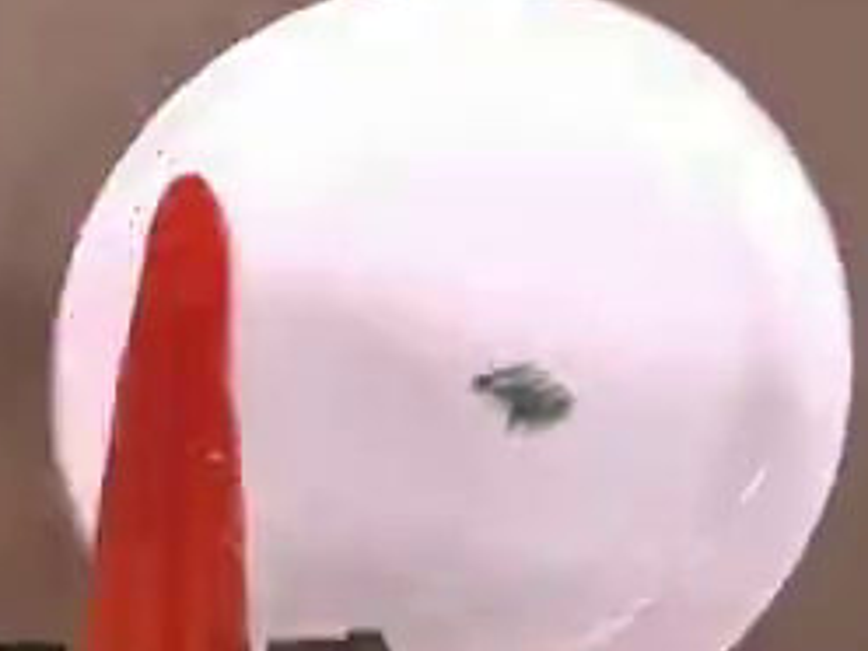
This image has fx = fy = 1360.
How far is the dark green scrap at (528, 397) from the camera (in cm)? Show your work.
True size ≈ 2.1 cm
Opposite edges: (484, 397), (572, 397)
Size in the image = 572 - 484 = 88 px
Distance = focal length · true size / size in the image = 1360 · 2.1 / 88 = 32.5 cm
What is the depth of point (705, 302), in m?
0.324
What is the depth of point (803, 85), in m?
0.330
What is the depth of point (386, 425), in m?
0.325
